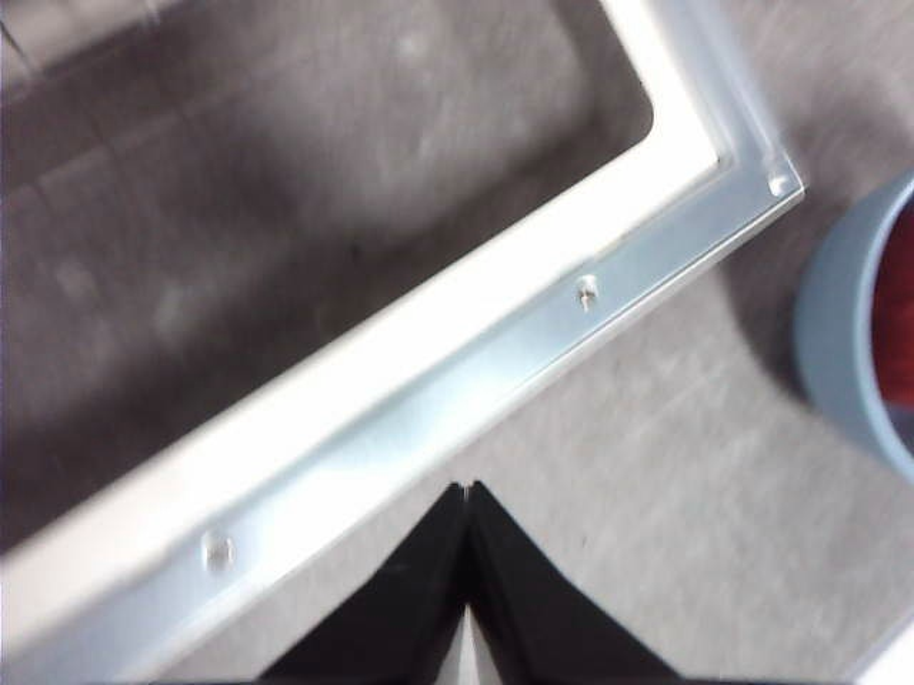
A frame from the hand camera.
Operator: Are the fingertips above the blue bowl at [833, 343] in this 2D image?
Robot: no
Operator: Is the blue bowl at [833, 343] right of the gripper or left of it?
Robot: right
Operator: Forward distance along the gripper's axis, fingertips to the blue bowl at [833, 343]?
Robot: 0.102 m
